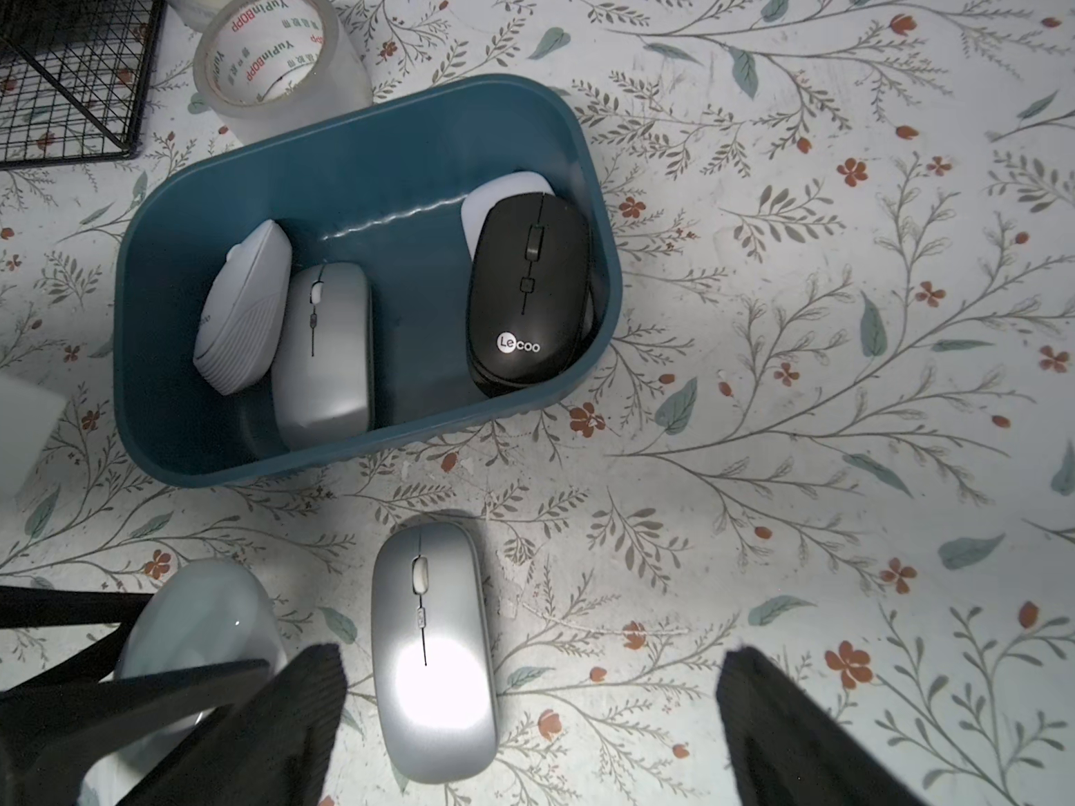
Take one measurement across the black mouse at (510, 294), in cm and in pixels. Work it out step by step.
Actual size ≈ 5.7 cm
Endpoints: (469, 293), (588, 296)
Size in pixels = √((588 - 469)² + (296 - 293)²) = 119 px
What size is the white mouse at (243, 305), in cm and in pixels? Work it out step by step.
Actual size ≈ 9.3 cm
Endpoints: (225, 395), (261, 224)
Size in pixels = √((261 - 225)² + (395 - 224)²) = 175 px
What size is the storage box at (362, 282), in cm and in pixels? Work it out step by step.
Actual size ≈ 24.4 cm
Endpoints: (114, 351), (606, 215)
Size in pixels = √((606 - 114)² + (351 - 215)²) = 510 px
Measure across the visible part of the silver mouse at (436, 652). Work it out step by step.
Actual size ≈ 5.6 cm
Endpoints: (372, 660), (489, 647)
Size in pixels = √((489 - 372)² + (660 - 647)²) = 118 px
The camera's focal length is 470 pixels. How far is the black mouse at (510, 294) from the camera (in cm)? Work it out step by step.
Distance = focal length × actual size / size in pixels = 470 × 5.7 / 119 = 22.5 cm
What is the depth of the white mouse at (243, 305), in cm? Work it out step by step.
Distance = focal length × actual size / size in pixels = 470 × 9.3 / 175 = 25.0 cm
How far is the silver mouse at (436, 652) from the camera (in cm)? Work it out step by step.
Distance = focal length × actual size / size in pixels = 470 × 5.6 / 118 = 22.3 cm
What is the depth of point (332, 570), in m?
0.256
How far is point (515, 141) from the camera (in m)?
0.264
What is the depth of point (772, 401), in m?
0.249
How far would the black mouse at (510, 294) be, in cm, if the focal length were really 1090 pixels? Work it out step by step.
Distance = focal length × actual size / size in pixels = 1090 × 5.7 / 119 = 52.2 cm
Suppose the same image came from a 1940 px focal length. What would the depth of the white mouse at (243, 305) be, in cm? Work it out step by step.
Distance = focal length × actual size / size in pixels = 1940 × 9.3 / 175 = 103.1 cm
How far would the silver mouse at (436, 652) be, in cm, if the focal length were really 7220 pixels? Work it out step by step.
Distance = focal length × actual size / size in pixels = 7220 × 5.6 / 118 = 342.6 cm
